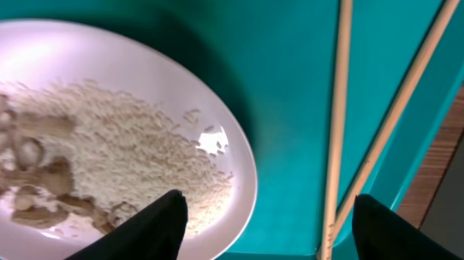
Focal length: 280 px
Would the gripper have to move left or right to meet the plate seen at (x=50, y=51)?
Left.
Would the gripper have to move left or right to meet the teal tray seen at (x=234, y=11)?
Left.
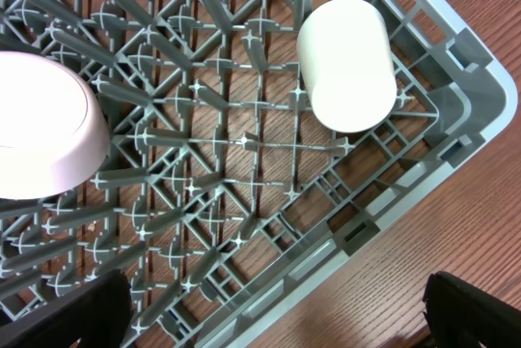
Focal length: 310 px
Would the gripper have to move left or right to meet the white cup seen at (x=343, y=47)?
Right.
